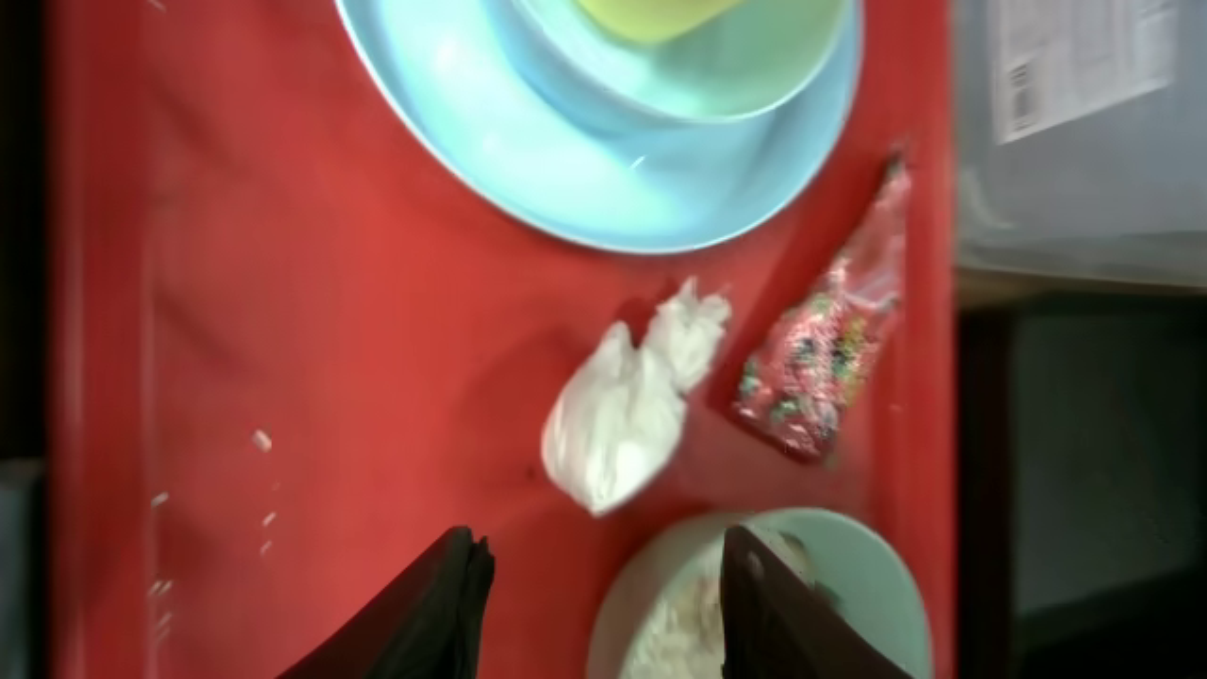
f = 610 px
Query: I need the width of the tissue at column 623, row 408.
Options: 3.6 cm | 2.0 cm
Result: 3.6 cm
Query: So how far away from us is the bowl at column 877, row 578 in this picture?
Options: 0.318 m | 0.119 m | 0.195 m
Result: 0.195 m
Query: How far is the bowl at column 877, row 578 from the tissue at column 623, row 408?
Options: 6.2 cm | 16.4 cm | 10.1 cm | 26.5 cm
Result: 10.1 cm
